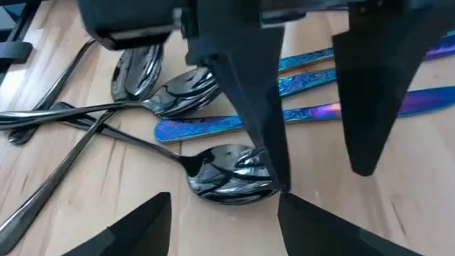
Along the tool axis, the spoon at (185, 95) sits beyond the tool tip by 4.8 inches.
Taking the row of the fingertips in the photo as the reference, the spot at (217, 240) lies below it.
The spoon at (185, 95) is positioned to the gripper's left.
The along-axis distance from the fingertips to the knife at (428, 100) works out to 4.1 inches.
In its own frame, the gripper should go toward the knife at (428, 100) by 5.9 inches right and 0.9 inches up.
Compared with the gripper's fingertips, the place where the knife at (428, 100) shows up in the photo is higher.
